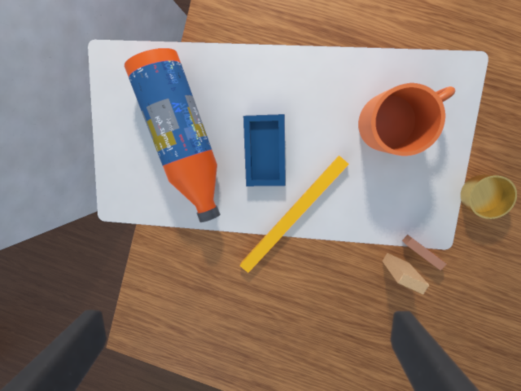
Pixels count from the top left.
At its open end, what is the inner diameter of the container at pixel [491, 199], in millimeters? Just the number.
52
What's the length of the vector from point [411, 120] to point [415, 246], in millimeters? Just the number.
168
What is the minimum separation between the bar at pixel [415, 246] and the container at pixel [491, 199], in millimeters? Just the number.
73
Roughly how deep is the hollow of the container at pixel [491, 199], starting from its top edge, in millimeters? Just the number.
20
